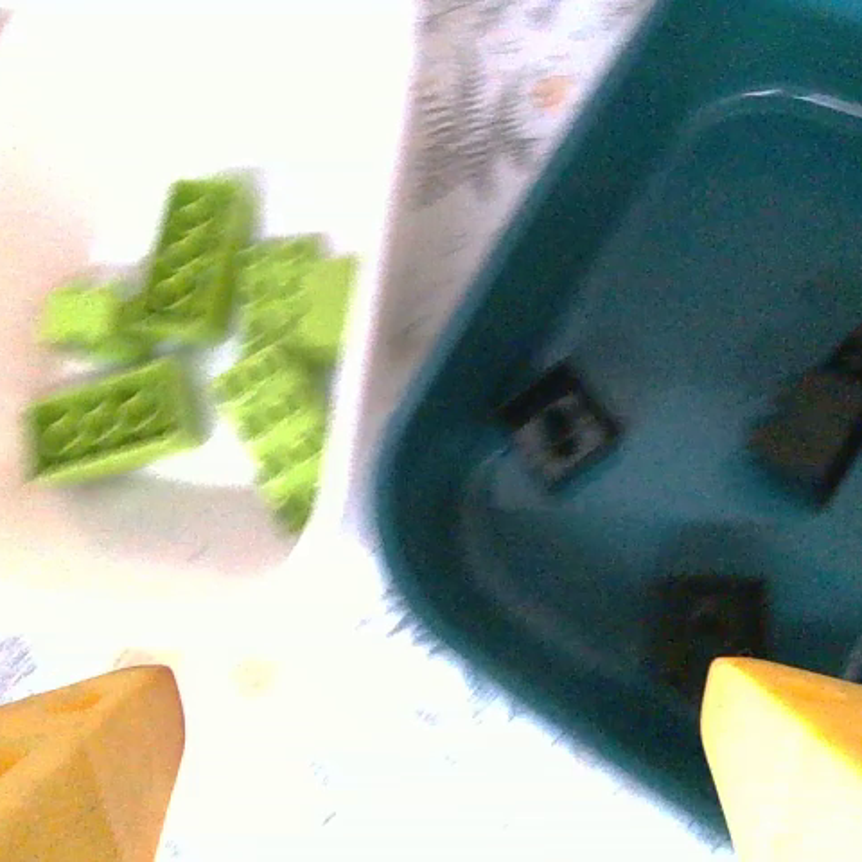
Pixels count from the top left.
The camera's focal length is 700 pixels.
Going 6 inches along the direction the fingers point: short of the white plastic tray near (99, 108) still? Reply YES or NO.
YES
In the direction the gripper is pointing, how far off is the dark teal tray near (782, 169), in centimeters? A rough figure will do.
Approx. 20 centimeters
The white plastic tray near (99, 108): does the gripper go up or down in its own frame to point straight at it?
Up
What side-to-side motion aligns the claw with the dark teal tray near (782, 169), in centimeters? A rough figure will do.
Right by 13 centimeters
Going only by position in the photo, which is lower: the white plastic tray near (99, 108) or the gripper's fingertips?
The gripper's fingertips
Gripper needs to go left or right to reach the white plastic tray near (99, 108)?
Left
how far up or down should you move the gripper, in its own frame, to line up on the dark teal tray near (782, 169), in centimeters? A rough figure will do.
Up by 5 centimeters
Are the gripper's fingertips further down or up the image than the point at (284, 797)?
Up
